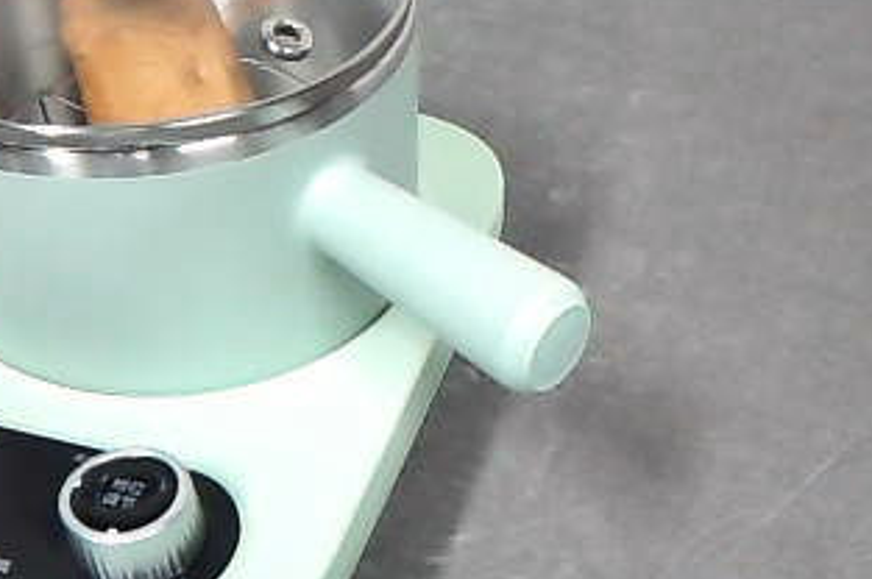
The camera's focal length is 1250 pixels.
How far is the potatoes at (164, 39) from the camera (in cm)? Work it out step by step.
Actual size ≈ 4.5 cm
Opposite edges: (69, 56), (228, 29)
Size in pixels = √((228 − 69)² + (56 − 29)²) = 161 px
Distance = focal length × actual size ÷ size in pixels = 1250 × 4.5 ÷ 161 = 34.9 cm
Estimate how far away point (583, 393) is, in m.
0.46
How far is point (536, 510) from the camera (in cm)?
42.2
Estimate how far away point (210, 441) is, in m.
0.36
